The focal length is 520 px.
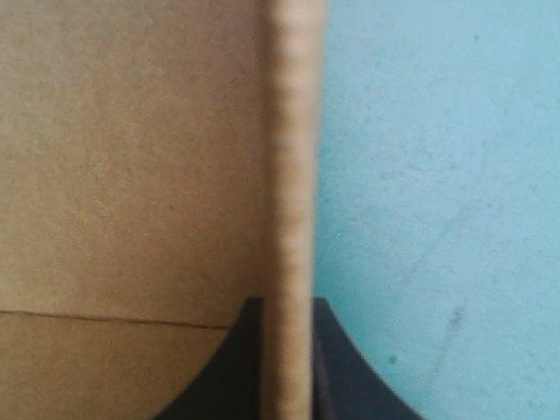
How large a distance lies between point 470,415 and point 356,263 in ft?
0.30

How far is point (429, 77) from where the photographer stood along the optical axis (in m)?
0.28

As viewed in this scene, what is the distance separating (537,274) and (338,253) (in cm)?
10.0

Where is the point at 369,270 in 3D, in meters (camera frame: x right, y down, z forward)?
(0.047, 0.031, 0.272)

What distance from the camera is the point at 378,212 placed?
274 mm

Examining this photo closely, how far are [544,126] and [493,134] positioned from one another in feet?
0.08

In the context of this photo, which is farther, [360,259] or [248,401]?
[360,259]

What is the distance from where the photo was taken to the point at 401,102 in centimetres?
27.7

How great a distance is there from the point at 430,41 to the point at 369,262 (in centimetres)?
12.2

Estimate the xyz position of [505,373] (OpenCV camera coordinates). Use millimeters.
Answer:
(112, 81, 264)

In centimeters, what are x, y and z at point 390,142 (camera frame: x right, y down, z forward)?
(5.8, -3.6, 27.6)

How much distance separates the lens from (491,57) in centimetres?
27.5

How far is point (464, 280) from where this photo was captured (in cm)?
26.8

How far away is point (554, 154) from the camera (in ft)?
0.88

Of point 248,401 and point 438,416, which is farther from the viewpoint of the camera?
point 438,416

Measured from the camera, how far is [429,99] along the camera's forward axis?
0.905 feet

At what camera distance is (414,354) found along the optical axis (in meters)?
0.27

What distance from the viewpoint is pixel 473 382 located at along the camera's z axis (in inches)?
10.41

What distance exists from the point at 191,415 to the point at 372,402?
0.087 ft
